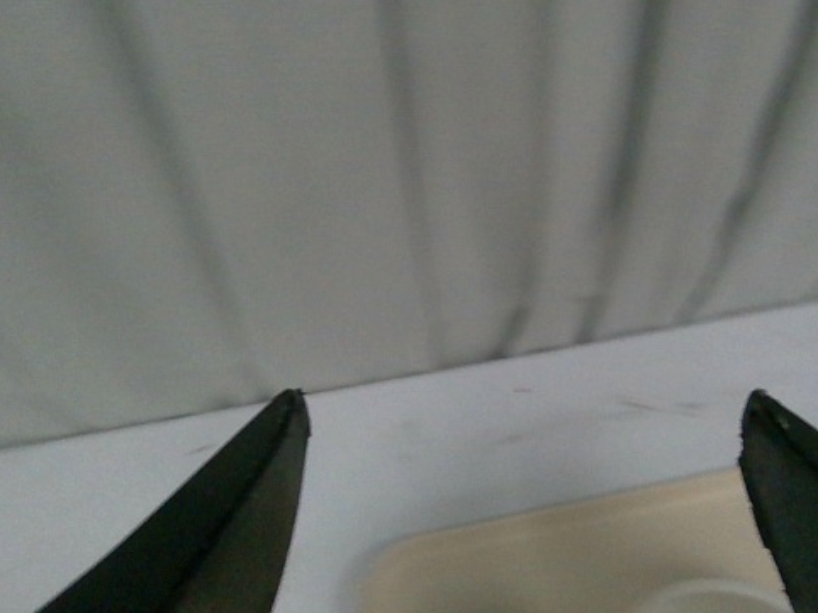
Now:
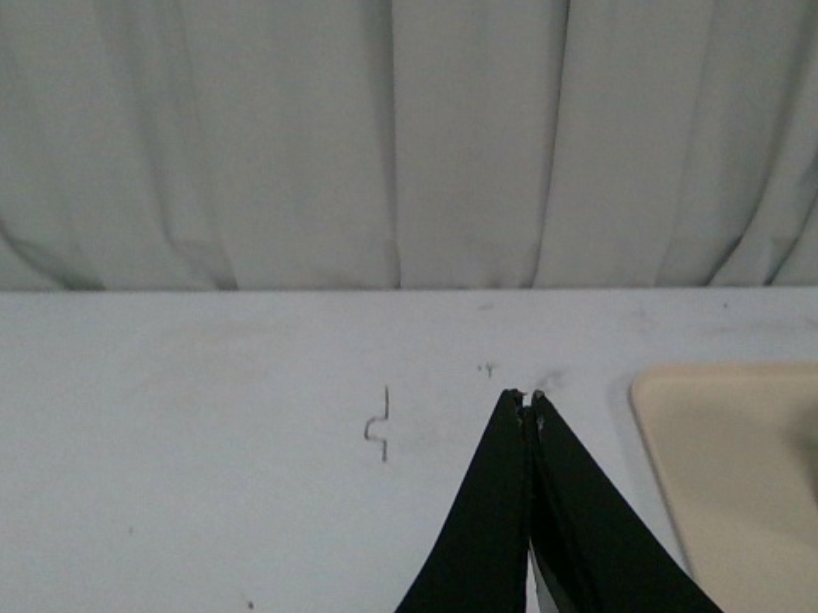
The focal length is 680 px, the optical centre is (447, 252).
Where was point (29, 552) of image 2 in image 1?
out of view
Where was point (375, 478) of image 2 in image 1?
out of view
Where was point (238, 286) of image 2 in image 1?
out of view
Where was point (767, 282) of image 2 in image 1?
[580, 339]
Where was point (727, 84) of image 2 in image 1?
[446, 128]
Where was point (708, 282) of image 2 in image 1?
[503, 354]
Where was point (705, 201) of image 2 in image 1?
[465, 273]
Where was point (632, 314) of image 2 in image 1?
[397, 430]
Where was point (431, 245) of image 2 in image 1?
[95, 393]
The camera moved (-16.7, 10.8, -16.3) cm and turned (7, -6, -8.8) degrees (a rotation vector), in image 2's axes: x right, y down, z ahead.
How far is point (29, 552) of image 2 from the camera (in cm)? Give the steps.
In image 1: out of view, so can't triangulate
Depth by eye ≈ 37.3 cm
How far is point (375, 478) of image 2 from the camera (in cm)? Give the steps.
In image 1: out of view, so can't triangulate
Depth by eye ≈ 42.1 cm
